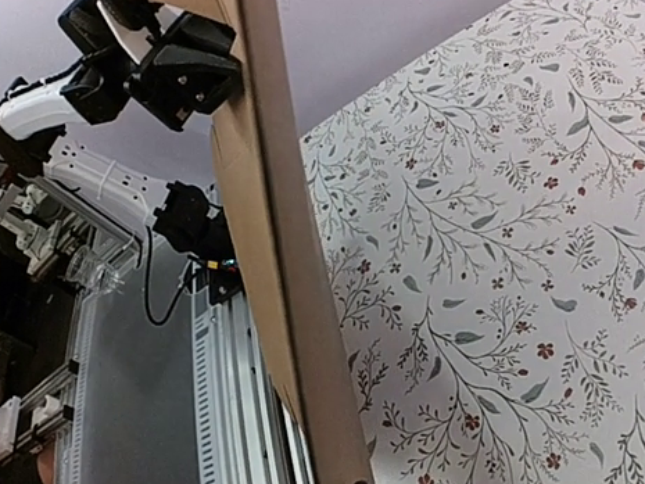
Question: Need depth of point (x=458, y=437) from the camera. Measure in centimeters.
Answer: 40.5 centimeters

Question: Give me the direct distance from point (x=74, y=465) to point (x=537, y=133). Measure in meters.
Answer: 0.945 meters

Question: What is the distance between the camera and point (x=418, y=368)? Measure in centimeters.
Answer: 47.2 centimeters

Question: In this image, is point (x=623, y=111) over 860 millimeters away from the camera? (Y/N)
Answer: N

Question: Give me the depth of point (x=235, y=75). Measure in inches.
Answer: 12.4 inches

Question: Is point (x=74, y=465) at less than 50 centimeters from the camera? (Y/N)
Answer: N

